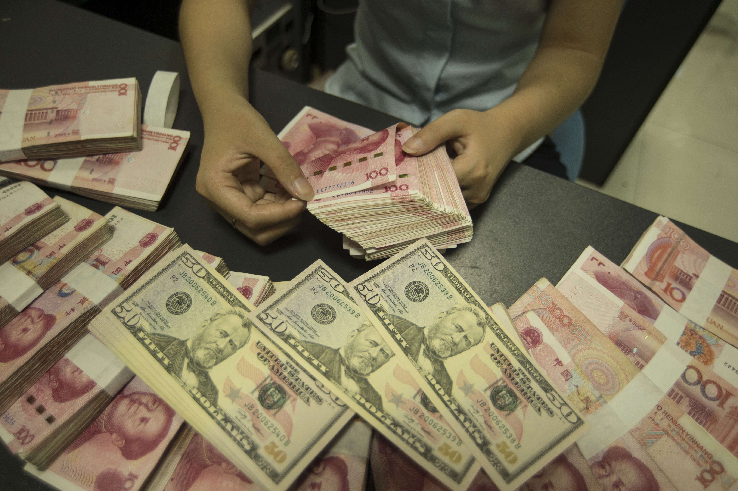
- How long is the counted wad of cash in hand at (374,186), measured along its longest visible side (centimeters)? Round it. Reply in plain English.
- around 14 cm
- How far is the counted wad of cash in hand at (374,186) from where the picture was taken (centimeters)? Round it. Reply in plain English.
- Approximately 29 cm.
